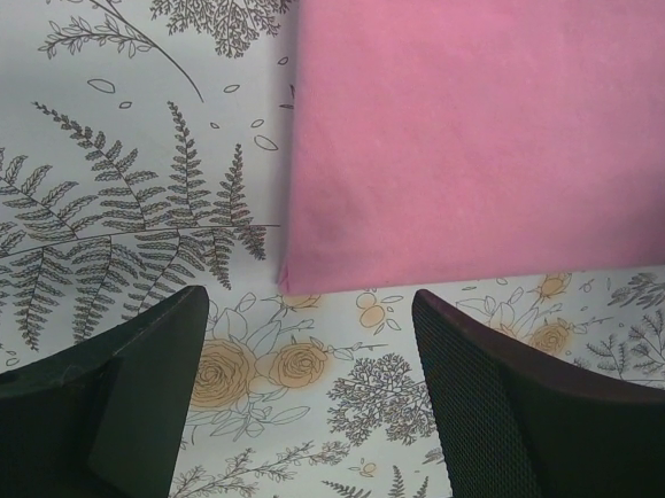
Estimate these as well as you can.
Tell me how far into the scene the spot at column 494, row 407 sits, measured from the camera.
Looks like 8.4 centimeters.
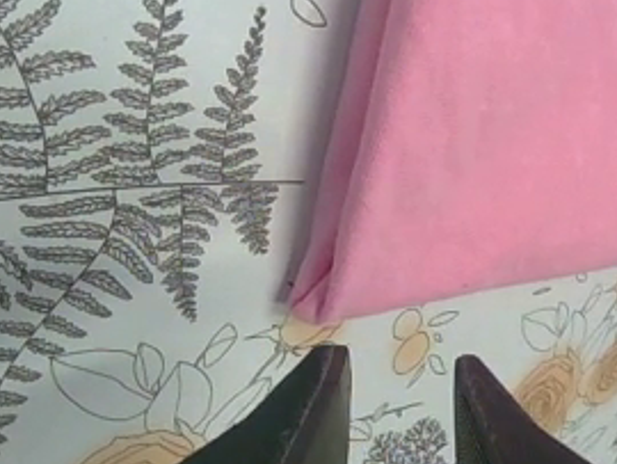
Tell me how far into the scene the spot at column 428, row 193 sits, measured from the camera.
Looks like 18.7 centimeters.
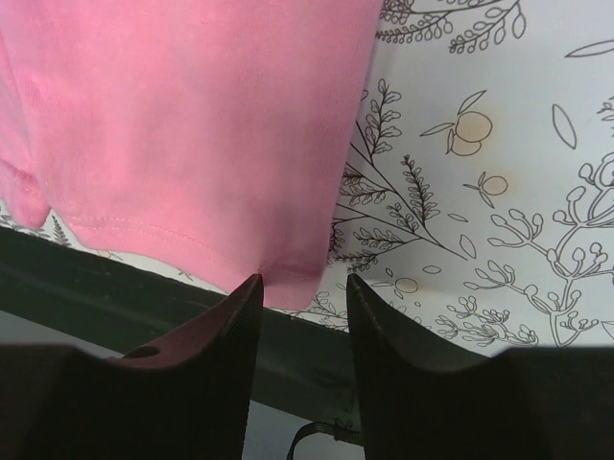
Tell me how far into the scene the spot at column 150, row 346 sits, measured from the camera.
Looks like 7.9 centimeters.
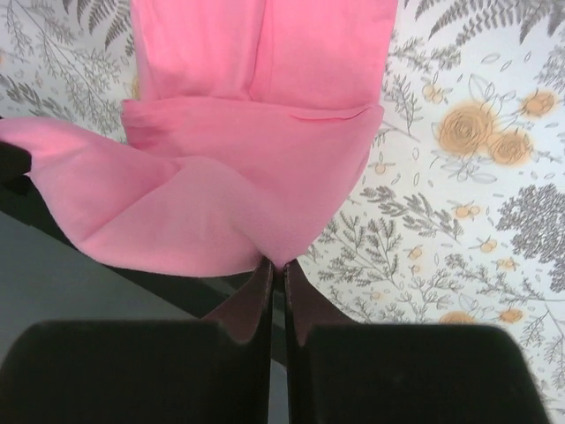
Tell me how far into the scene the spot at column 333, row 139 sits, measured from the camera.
Looks like 27.2 centimeters.
